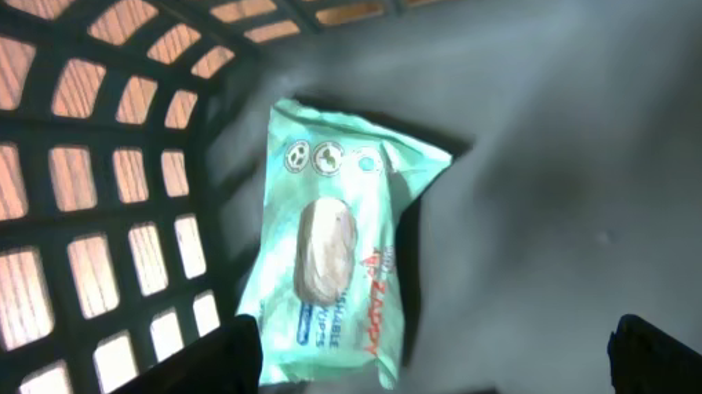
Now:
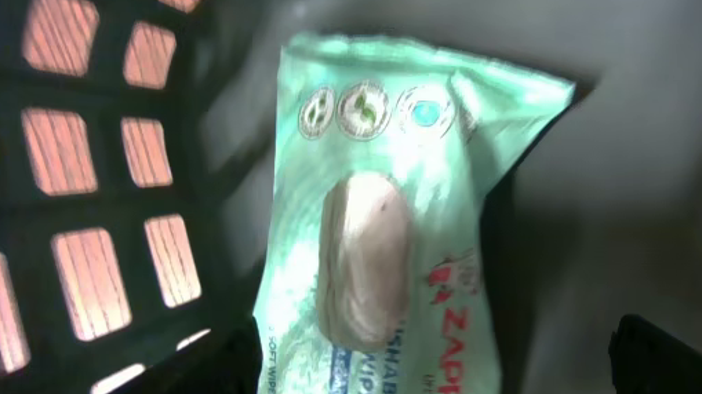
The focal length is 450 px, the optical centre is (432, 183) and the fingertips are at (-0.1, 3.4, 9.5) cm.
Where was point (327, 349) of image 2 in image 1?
[298, 305]
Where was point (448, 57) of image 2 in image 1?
[381, 129]
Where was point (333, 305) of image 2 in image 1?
[302, 278]
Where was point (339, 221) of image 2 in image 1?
[309, 226]
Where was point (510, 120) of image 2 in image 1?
[417, 170]
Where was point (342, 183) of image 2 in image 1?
[312, 203]
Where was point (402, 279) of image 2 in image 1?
[347, 263]
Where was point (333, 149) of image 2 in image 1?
[307, 181]
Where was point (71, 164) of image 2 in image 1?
[130, 183]
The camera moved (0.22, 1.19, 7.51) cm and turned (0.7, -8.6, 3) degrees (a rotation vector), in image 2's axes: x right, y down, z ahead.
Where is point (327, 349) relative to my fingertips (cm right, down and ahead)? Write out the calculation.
In image 1: (298, 305)
Lens distortion: small
Corrected for the turn = (298, 305) rotated by (-0.7, 8.6, -3) degrees = (375, 312)
Shift in x = 375 − 327 = 48 px
Pixels from centre = 375 − 432 = -57 px
Depth = (focal length × move right − pixels from centre × move ahead) ÷ shift = (450 × 0.22 − (-57) × 7.51) ÷ 48 = (99 − (-428.07)) ÷ 48 = 527.07 ÷ 48 = 11.0 cm
Right of the camera = (x − centre x) × depth ÷ focal length = (327 − 432) × 11.0 ÷ 450 = -2.6 cm
Down from the camera = (y − centre y) × depth ÷ focal length = (349 − 183) × 11.0 ÷ 450 = 4.1 cm
From the fingertips = (right, down, depth) − fingertips = (-2.6, 4.1, 11.0) − (-0.1, 3.4, 9.5) = (-2.5, 0.7, 1.5) cm
Between the fingers? maybe
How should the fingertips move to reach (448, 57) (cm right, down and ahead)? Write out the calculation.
In image 1: (381, 129)
Lens distortion: small
Corrected for the turn = (381, 129) rotated by (-0.7, 8.6, -3) degrees = (446, 136)
Shift in y = 136 − 57 = 79 px
Pixels from centre = 136 − 183 = -47 px
Depth = (focal length × move down − pixels from centre × move ahead) ÷ shift = (450 × 1.19 − (-47) × 7.51) ÷ 79 = (535.5 − (-352.97)) ÷ 79 = 888.47 ÷ 79 = 11.2 cm
Right of the camera = (x − centre x) × depth ÷ focal length = (448 − 432) × 11.2 ÷ 450 = 0.4 cm
Down from the camera = (y − centre y) × depth ÷ focal length = (57 − 183) × 11.2 ÷ 450 = -3.1 cm
From the fingertips = (right, down, depth) − fingertips = (0.4, -3.1, 11.2) − (-0.1, 3.4, 9.5) = (0.5, -6.5, 1.7) cm
Between the fingers? no
